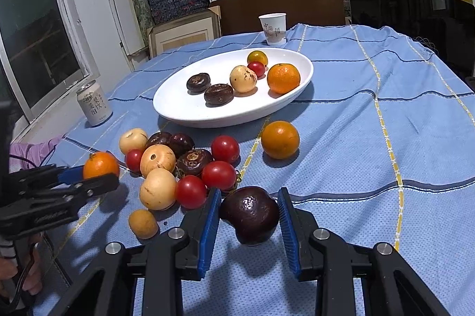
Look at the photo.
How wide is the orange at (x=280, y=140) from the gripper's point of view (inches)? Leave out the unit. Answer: 1.4
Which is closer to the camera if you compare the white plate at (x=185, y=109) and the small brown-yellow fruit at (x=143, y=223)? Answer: small brown-yellow fruit
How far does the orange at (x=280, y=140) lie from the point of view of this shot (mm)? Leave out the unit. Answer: 197
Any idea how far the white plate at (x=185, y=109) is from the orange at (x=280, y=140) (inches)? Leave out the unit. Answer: 7.2
